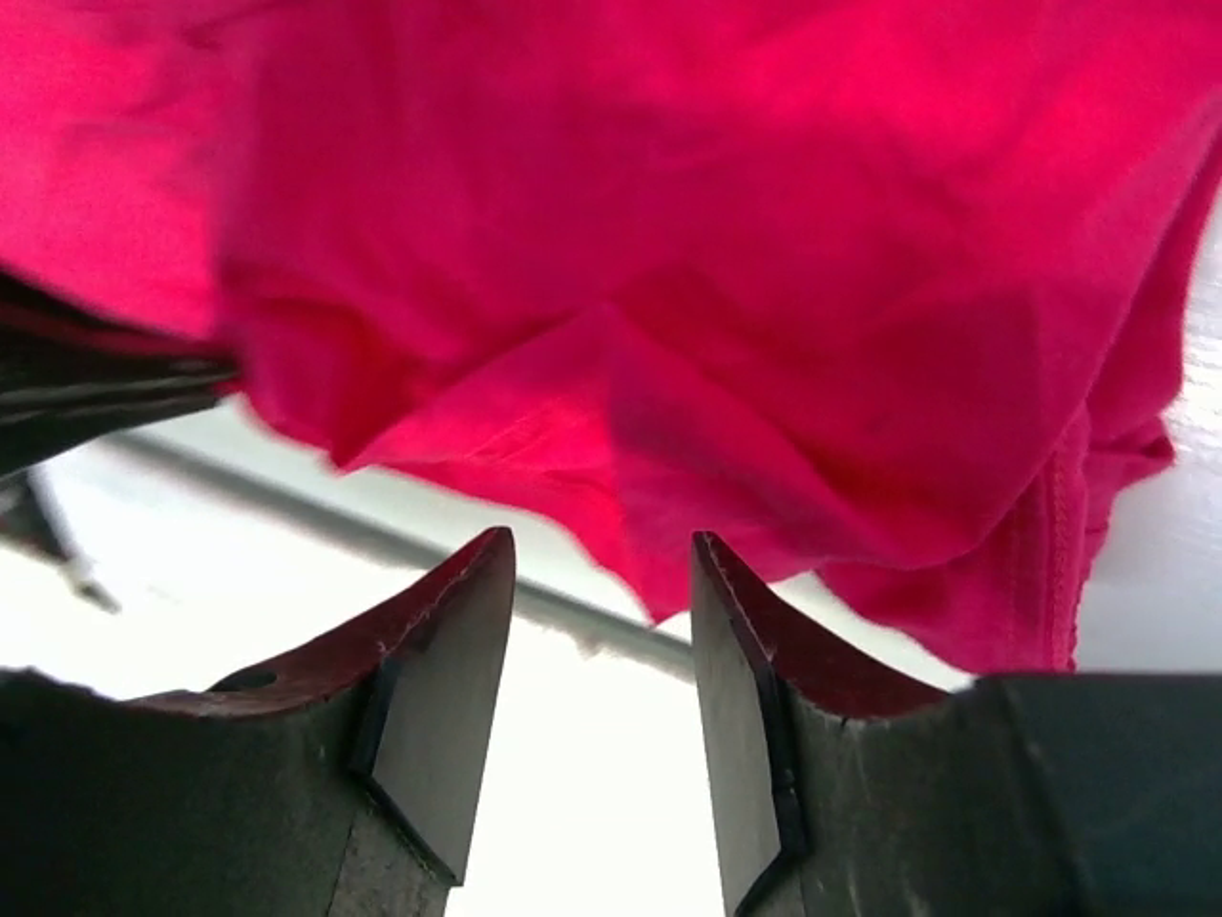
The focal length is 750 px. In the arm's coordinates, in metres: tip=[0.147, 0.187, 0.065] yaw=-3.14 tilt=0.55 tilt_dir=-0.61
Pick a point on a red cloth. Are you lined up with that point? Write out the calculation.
Red cloth: pixel (812, 281)
Going straight down, the gripper lands at: (663, 472)
Offset right in the image: about 0.024 m
Offset up in the image: about 0.045 m
Image right, in the arm's axes = (cos(yaw), sin(yaw)) = (cos(-3.14), sin(-3.14)) = (-1.000, -0.002)
Image up, in the arm's axes = (-sin(yaw), cos(yaw)) = (0.002, -1.000)
Move = offset right * image right + offset up * image up = 0.024 * (-1.000, -0.002) + 0.045 * (0.002, -1.000) = (-0.024, -0.045) m
Goal = tip + move = (0.147, 0.187) + (-0.024, -0.045) = (0.123, 0.142) m
Length of the move = sqrt((-0.024)^2 + (-0.045)^2) = 0.051 m
Lined up (within 0.02 m)? 0.051 >= 0.02, so no
